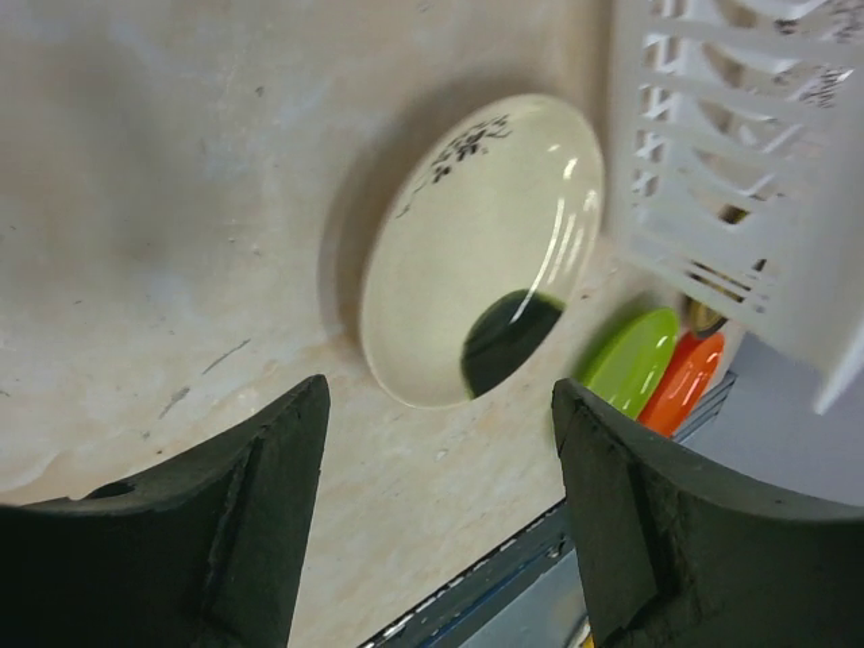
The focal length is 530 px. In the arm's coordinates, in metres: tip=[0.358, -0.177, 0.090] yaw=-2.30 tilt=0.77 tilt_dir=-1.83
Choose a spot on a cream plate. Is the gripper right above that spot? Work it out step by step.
Cream plate: pixel (493, 219)
Going straight down, the gripper lands at: (309, 295)
Gap right in the picture ≈ 0.097 m
Gap up in the picture ≈ 0.005 m
Picture right, in the arm's axes = (cos(yaw), sin(yaw)) = (cos(-2.30), sin(-2.30)) = (-0.666, -0.746)
Picture up, in the arm's axes = (-sin(yaw), cos(yaw)) = (0.746, -0.666)
Move = gap right × picture right + gap up × picture up = 0.097 × (-0.666, -0.746) + 0.005 × (0.746, -0.666) = (-0.061, -0.076) m
Target = tip + move = (0.358, -0.177) + (-0.061, -0.076) = (0.297, -0.253) m
Distance to move = √((-0.061)² + (-0.076)²) = 0.097 m
Lined up (within 0.02 m)? 0.097 ≥ 0.02, so no
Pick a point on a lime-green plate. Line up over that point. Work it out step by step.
Lime-green plate: pixel (625, 371)
Going straight down, the gripper lands at: (309, 295)
Gap right in the picture ≈ 0.275 m
Gap up in the picture ≈ -0.176 m
Picture right, in the arm's axes = (cos(yaw), sin(yaw)) = (cos(-2.30), sin(-2.30)) = (-0.666, -0.746)
Picture up, in the arm's axes = (-sin(yaw), cos(yaw)) = (0.746, -0.666)
Move = gap right × picture right + gap up × picture up = 0.275 × (-0.666, -0.746) + (-0.176) × (0.746, -0.666) = (-0.314, -0.088) m
Target = tip + move = (0.358, -0.177) + (-0.314, -0.088) = (0.044, -0.265) m
Distance to move = √((-0.314)² + (-0.088)²) = 0.326 m
Already lined up (within 0.02 m)? 0.326 ≥ 0.02, so no
